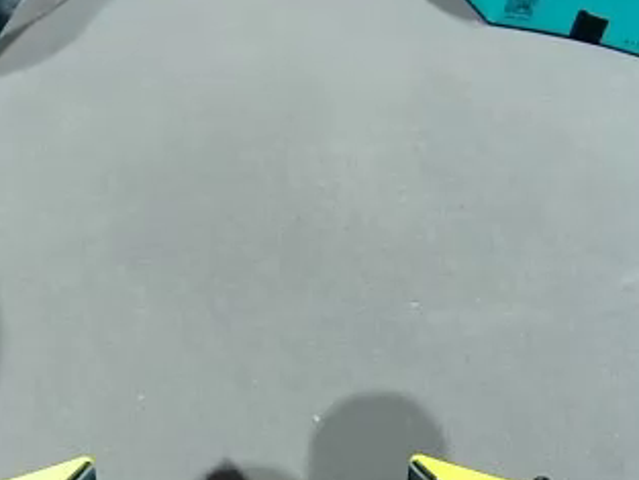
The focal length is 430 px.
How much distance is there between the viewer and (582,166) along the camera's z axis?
32.5 cm

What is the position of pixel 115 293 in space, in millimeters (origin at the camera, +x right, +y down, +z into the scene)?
(-127, 31, 247)

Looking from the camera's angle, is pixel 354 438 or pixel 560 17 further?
pixel 560 17

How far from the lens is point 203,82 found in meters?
0.354

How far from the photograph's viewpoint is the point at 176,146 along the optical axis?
12.31 inches

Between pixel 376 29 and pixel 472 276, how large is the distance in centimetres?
28.1

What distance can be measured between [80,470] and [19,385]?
18.3 centimetres

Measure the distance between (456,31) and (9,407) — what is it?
52.3cm

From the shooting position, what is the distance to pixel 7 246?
0.864ft

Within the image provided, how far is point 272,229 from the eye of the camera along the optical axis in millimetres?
274

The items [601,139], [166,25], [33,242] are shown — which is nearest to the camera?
[33,242]

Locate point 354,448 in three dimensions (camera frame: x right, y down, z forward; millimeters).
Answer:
(21, 107, 206)

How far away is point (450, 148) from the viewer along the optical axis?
1.052 feet

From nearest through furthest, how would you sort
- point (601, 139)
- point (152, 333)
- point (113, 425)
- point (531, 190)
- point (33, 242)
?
point (113, 425) → point (152, 333) → point (33, 242) → point (531, 190) → point (601, 139)

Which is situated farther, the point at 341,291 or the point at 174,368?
the point at 341,291

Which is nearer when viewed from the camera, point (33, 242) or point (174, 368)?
point (174, 368)

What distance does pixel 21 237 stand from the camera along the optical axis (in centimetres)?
26.7

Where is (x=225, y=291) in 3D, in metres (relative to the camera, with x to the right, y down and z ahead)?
(-0.056, 0.030, 0.251)

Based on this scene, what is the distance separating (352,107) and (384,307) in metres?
0.171

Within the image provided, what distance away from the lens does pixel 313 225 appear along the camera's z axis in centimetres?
27.7

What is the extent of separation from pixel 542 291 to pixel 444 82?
0.204m

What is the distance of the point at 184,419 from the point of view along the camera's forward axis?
209mm

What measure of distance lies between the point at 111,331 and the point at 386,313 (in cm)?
16.5
